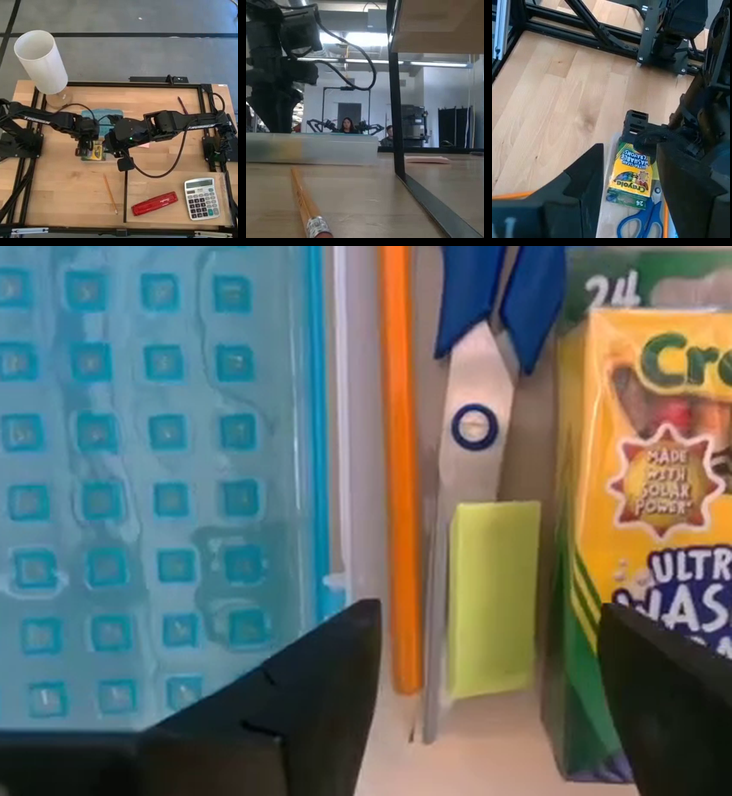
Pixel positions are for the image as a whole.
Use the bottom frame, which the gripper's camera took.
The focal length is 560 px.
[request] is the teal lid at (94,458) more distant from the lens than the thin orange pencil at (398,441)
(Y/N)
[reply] Y.
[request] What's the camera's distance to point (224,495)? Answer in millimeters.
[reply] 147 millimeters.
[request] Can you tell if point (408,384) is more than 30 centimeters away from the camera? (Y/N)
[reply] N.
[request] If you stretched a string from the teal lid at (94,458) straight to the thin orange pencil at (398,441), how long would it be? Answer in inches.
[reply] 3.1 inches.
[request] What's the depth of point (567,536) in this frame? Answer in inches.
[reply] 4.3 inches.
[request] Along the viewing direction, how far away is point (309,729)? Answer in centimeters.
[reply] 6.8 centimeters.
